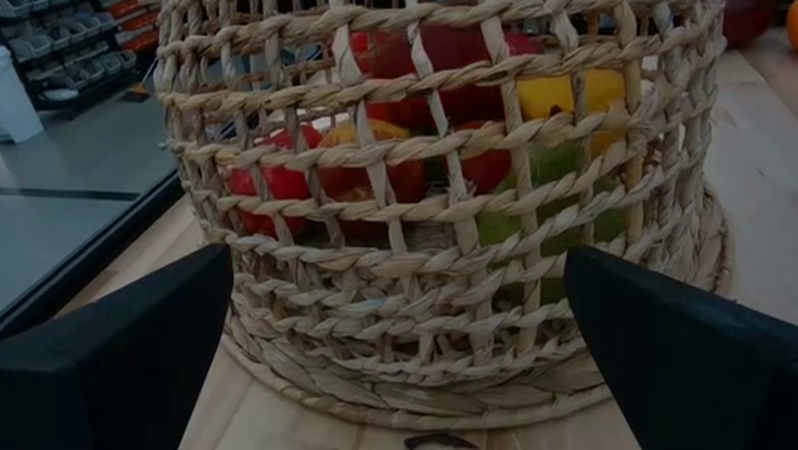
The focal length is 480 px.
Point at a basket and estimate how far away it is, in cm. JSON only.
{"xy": [492, 57], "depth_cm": 16.7}
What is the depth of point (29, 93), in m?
3.754
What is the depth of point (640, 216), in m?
0.199
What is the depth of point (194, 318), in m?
0.085
